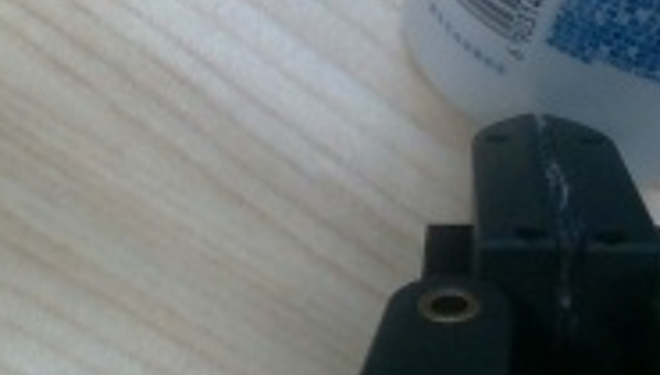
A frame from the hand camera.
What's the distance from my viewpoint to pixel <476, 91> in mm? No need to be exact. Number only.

104

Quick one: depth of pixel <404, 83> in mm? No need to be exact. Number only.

120

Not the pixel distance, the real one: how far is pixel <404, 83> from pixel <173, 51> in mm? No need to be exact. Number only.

36

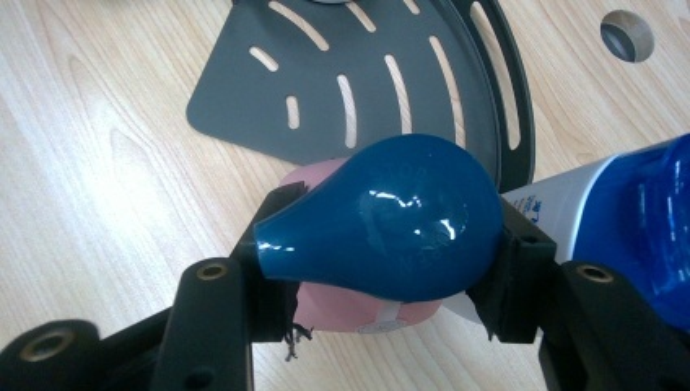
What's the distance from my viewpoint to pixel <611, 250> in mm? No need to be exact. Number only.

94

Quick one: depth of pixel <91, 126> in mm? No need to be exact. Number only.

226

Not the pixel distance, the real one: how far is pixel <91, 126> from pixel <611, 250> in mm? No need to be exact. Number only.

275

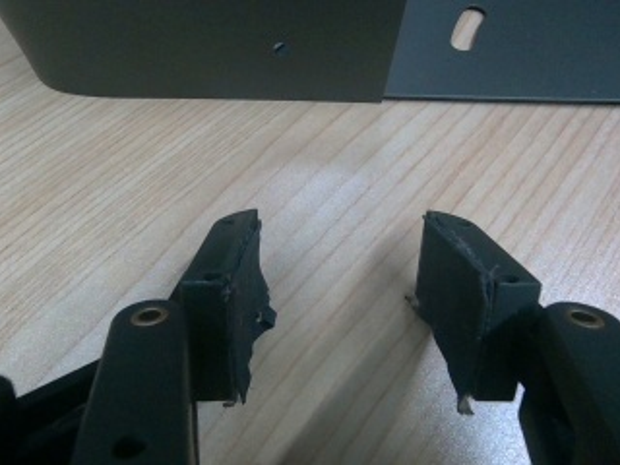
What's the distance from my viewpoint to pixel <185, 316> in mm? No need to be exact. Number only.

67

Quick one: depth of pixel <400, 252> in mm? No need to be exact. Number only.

115

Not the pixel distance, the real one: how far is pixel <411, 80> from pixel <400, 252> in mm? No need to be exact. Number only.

62

